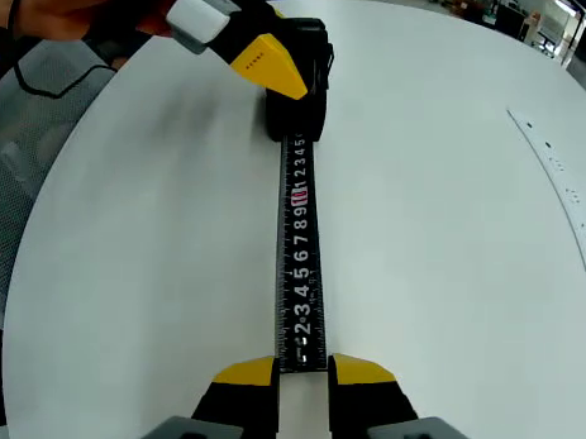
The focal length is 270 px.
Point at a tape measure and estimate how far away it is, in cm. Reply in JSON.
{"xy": [300, 351], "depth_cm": 11.6}
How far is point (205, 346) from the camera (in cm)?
13.4
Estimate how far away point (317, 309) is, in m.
0.125
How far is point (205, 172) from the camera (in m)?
0.191
